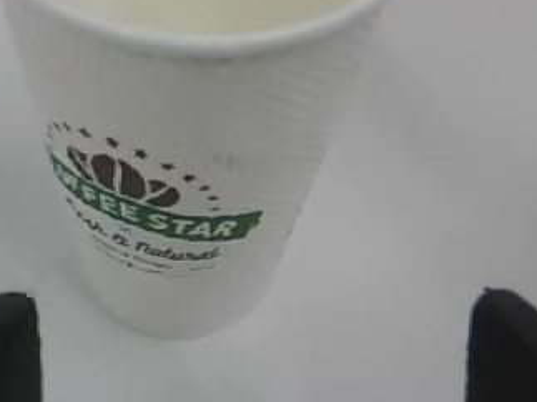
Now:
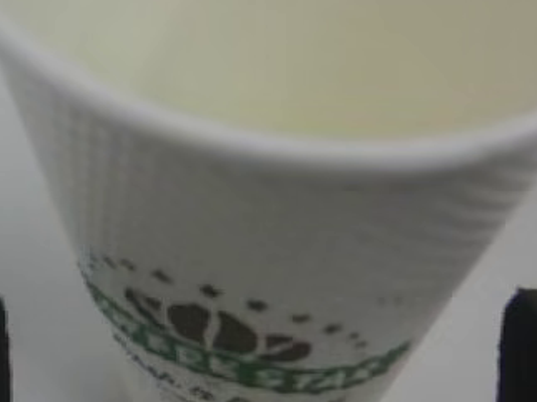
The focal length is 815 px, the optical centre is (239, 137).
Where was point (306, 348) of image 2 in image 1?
[175, 194]
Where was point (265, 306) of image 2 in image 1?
[145, 154]
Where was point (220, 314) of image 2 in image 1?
[120, 162]
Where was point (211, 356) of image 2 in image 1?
[121, 202]
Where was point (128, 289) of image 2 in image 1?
[69, 148]
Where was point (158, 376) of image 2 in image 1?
[93, 227]
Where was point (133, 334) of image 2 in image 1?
[75, 190]
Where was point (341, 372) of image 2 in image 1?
[206, 224]
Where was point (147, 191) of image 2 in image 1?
[69, 65]
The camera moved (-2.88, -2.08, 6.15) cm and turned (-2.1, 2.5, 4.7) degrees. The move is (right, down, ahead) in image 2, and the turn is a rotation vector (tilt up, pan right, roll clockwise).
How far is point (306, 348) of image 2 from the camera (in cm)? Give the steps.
In image 1: (175, 194)
Lens distortion: small
Without the rotation = (175, 194) rotated by (2.1, -2.5, -4.7) degrees = (143, 171)
Parallax in y = 171 − 348 = -177 px
Pixels from centre = 171 − 137 = 34 px
Depth = (focal length × move down − pixels from centre × move ahead) ÷ parallax = (815 × (-2.08) − 34 × 6.15) ÷ (-177) = (-1695.2 − 209.1) ÷ (-177) = -1904.3 ÷ (-177) = 10.8 cm
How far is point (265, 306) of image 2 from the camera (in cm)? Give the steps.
In image 1: (145, 154)
Lens distortion: small
Without the rotation = (145, 154) rotated by (2.1, -2.5, -4.7) degrees = (109, 133)
Parallax in y = 133 − 306 = -173 px
Pixels from centre = 133 − 137 = -4 px
Depth = (focal length × move down − pixels from centre × move ahead) ÷ parallax = (815 × (-2.08) − (-4) × 6.15) ÷ (-173) = (-1695.2 − (-24.6)) ÷ (-173) = -1670.6 ÷ (-173) = 9.7 cm
